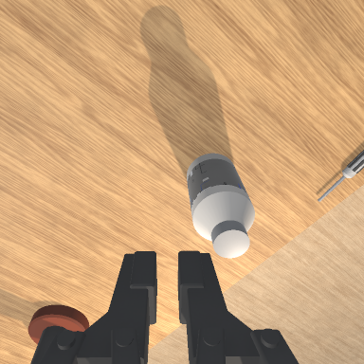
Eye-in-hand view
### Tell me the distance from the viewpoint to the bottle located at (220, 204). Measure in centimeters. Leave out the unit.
26.1

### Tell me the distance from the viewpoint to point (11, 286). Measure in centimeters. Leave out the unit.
42.4

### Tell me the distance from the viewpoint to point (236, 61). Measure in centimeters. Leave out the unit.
29.2

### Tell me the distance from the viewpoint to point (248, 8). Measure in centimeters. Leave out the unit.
27.1

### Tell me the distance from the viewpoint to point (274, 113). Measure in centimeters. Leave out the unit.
32.0

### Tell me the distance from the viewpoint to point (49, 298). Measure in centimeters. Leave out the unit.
43.9

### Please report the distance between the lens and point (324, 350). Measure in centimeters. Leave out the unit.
174.5

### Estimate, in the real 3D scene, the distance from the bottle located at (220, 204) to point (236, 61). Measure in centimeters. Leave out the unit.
14.1

